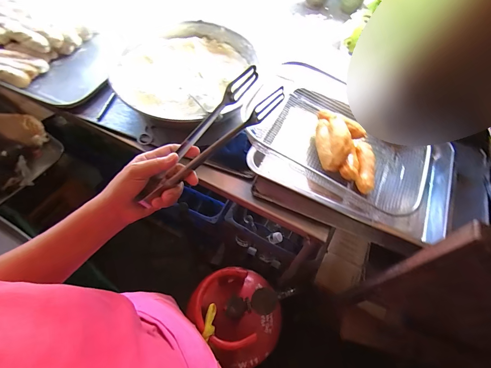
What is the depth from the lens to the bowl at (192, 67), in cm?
66.8
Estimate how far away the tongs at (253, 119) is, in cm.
37.8
